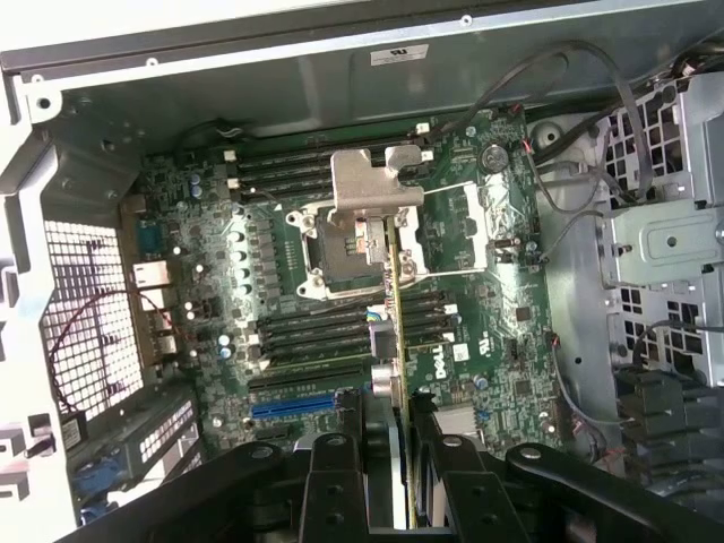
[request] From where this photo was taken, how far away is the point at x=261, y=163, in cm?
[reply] 33.6 cm
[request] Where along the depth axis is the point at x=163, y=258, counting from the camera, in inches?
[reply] 13.3 in
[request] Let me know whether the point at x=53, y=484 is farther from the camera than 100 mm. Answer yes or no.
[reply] yes
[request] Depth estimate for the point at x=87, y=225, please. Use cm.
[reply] 27.1 cm
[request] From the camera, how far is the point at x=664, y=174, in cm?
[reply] 29.3 cm
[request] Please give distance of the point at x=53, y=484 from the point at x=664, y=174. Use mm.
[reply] 389 mm
